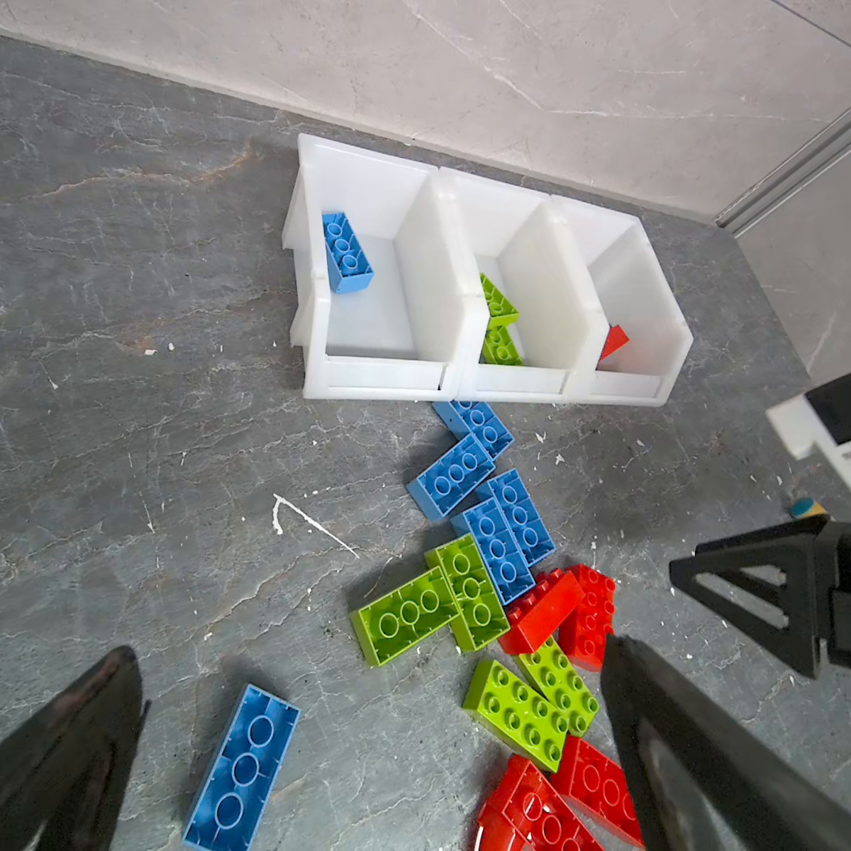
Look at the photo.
1. Would pulling the green lego at (510, 710) toward the blue lego at (227, 810) mean dragging it to the left in the image?
yes
2. Looking from the bottom of the picture upward, is the blue lego at (227, 810) seen earlier than the blue brick at (505, 486)?
yes
3. When the blue lego at (227, 810) is dragged toward the photo's centre, which side of it leads, right or left?
right
4. If you slide a sheet of paper up over the printed photo from its bottom edge, which of the green lego at (510, 710) or the blue brick at (505, 486) gets hidden first?
the green lego
